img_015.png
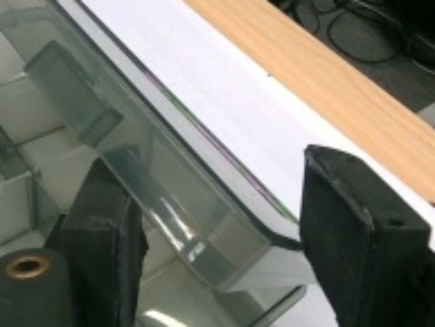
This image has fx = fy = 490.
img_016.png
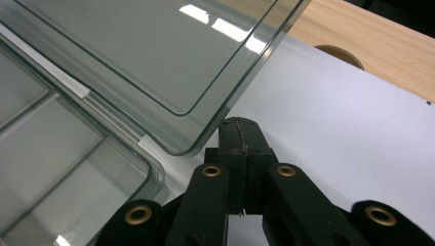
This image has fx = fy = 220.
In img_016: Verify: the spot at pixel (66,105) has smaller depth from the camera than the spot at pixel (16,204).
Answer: No
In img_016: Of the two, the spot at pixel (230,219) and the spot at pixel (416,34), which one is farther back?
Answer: The spot at pixel (416,34)
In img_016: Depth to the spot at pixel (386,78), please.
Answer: 0.169 metres
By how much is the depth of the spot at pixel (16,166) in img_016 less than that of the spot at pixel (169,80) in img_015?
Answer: 0.197 metres
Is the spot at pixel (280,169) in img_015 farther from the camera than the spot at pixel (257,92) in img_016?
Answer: Yes
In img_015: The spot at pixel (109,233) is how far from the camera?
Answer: 0.071 metres
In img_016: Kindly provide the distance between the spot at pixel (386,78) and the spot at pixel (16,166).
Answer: 0.243 metres
